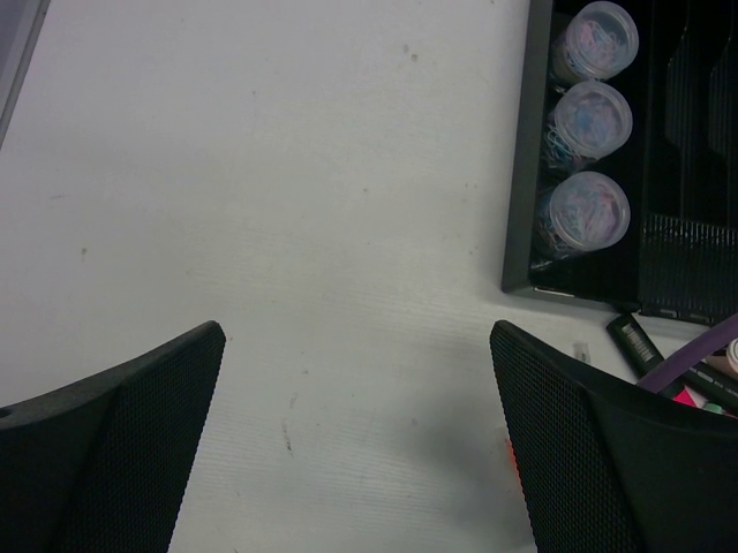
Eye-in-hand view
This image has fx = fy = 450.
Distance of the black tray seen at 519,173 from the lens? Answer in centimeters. Around 36.8 centimeters
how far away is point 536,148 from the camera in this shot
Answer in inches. Around 13.5 inches
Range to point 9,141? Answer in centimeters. Around 34.5 centimeters
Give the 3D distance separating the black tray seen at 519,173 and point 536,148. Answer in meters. Around 0.028 meters
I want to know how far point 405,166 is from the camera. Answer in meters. Around 0.377 meters
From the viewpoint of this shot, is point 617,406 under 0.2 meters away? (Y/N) Y
